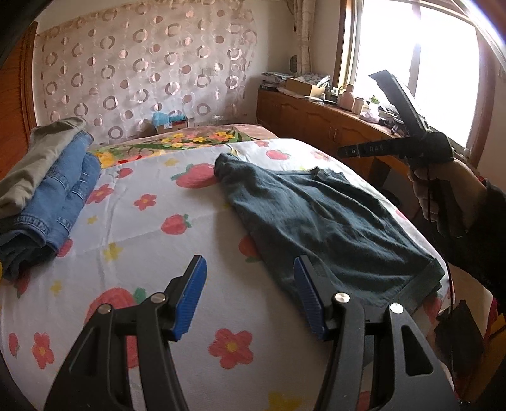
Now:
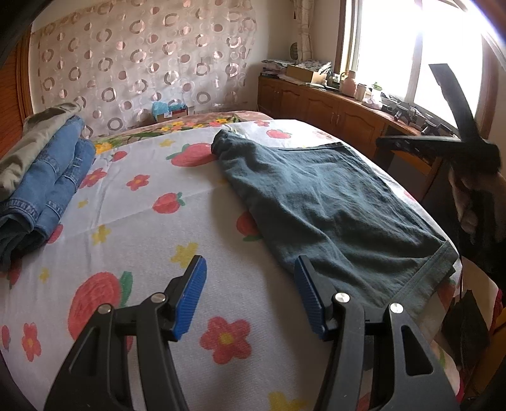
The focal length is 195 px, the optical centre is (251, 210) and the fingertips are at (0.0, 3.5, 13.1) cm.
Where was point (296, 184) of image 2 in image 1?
[293, 209]
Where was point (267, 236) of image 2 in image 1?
[267, 258]
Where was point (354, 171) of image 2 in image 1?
[348, 193]
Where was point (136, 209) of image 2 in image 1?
[146, 229]
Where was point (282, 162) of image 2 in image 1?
[280, 186]
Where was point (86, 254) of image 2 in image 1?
[99, 269]
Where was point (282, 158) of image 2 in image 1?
[281, 182]
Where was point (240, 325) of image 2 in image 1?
[243, 335]
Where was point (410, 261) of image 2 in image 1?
[397, 279]
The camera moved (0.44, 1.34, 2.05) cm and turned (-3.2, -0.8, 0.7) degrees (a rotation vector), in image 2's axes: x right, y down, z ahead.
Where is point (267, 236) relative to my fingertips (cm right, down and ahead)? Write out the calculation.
Match in image 1: (267, 258)
Lens distortion: too large to triangulate
Depth ≈ 16.4 cm
Right of the camera = (x − centre x) × depth ÷ focal length = (267 − 251) × 16.4 ÷ 195 = 1.3 cm
Down from the camera = (y − centre y) × depth ÷ focal length = (236 − 210) × 16.4 ÷ 195 = 2.2 cm
From the fingertips = (right, down, depth) − fingertips = (1.3, 2.2, 16.4) − (0.0, 3.5, 13.1) = (1.3, -1.3, 3.3) cm
Between the fingers? no
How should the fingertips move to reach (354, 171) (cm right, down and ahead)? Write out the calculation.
Match in image 1: (348, 193)
Lens distortion: too large to triangulate
Depth ≈ 25.8 cm
Right of the camera ≈ 15.4 cm
Down from the camera ≈ -5.8 cm
From the fingertips = (right, down, depth) − fingertips = (15.4, -5.8, 25.8) − (0.0, 3.5, 13.1) = (15.4, -9.3, 12.7) cm
Between the fingers? no
